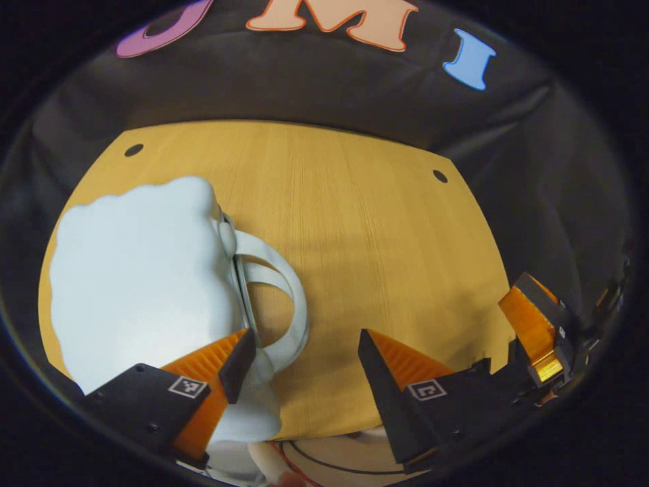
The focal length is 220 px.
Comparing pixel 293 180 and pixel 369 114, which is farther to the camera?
pixel 369 114

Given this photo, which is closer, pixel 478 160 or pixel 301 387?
pixel 301 387

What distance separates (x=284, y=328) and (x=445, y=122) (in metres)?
0.69

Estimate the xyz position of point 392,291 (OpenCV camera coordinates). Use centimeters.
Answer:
(10.6, 8.3, 31.5)

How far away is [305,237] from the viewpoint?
1.063 ft

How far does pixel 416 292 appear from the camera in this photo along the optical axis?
324 millimetres

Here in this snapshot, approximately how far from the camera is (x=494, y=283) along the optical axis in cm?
39.1

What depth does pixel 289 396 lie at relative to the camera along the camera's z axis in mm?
203

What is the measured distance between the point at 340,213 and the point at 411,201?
0.18 metres

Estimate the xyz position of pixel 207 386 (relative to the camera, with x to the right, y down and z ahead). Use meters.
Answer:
(-0.048, 0.068, 0.062)

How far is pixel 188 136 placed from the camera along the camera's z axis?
38.2 centimetres

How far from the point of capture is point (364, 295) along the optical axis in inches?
11.81

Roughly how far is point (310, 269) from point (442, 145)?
62.1cm

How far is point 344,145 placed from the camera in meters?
0.48

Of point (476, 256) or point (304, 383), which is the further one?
point (476, 256)

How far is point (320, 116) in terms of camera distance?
462mm

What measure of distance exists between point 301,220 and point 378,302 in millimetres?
185
